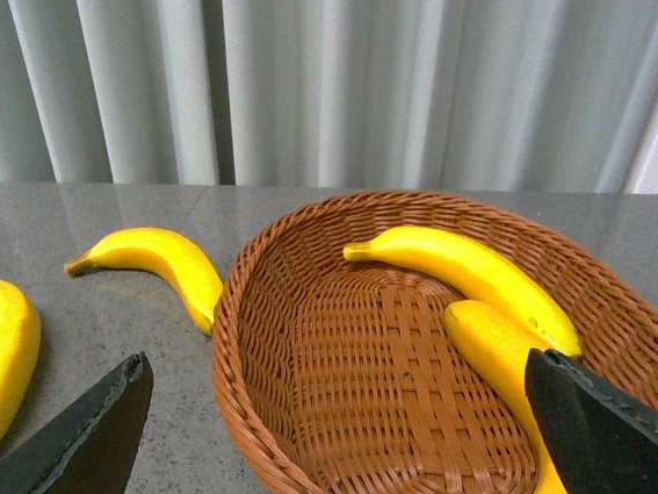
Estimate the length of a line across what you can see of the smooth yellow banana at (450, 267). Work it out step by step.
Real size ≈ 15.3 cm
Opposite edges: (378, 236), (568, 318)
Size in pixels = √((568 − 378)² + (318 − 236)²) = 207 px
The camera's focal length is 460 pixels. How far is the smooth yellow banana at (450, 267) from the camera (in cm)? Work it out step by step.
Distance = focal length × real size / size in pixels = 460 × 15.3 / 207 = 34.0 cm
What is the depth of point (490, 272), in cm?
33.5
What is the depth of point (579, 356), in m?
0.272
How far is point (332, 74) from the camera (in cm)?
55.7
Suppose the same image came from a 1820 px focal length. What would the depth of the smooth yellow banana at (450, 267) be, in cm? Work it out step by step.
Distance = focal length × real size / size in pixels = 1820 × 15.3 / 207 = 134.5 cm
